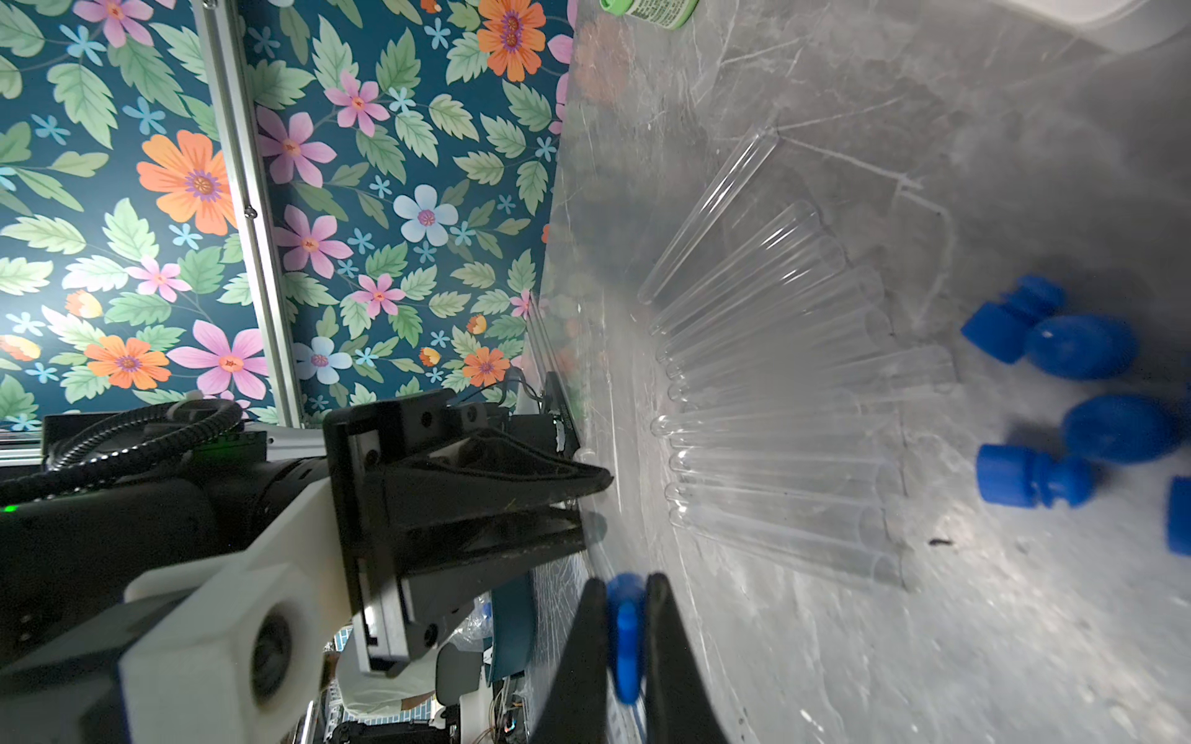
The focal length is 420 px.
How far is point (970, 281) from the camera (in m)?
0.130
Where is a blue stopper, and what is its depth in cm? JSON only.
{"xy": [1023, 478], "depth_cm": 10.6}
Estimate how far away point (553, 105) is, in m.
0.617
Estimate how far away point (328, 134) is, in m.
0.568
